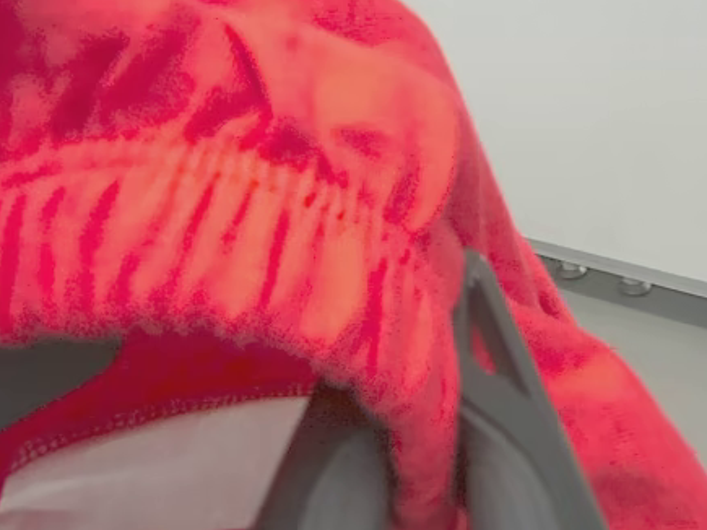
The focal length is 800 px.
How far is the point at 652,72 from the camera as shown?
2.476 feet

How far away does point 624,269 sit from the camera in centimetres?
90.5

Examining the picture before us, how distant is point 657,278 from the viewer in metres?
0.879

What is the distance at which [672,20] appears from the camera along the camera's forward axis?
71.3 centimetres

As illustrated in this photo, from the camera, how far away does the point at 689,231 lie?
823mm

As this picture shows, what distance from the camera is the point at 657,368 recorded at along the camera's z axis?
2.806 ft

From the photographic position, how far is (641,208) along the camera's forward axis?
0.846 metres

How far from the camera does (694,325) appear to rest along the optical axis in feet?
2.957
